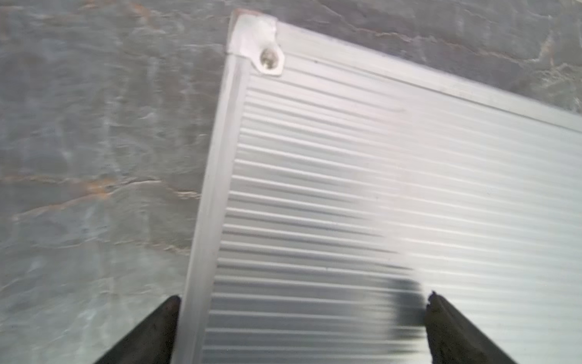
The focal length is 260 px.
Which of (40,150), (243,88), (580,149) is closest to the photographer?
(243,88)

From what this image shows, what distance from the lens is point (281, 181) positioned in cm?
8.4

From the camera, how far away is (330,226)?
8.7cm

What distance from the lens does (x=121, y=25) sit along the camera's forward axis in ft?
0.441

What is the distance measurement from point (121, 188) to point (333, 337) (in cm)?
11.9

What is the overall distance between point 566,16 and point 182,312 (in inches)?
12.85

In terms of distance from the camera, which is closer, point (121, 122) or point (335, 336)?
point (335, 336)

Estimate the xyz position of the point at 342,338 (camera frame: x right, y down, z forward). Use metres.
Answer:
(0.018, 0.050, 0.091)

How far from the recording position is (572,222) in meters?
0.106

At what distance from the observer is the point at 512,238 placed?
0.330 ft

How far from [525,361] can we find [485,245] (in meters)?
0.050

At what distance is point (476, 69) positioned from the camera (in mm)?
178

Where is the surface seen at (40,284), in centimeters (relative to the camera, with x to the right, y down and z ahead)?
(-11.6, 4.4, 12.9)

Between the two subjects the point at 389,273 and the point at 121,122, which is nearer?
the point at 389,273

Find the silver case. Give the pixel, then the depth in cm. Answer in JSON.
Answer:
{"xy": [411, 181], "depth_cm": 9.1}

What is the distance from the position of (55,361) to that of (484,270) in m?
0.192

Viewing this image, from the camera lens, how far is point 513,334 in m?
0.104

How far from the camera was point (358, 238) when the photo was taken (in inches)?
3.52
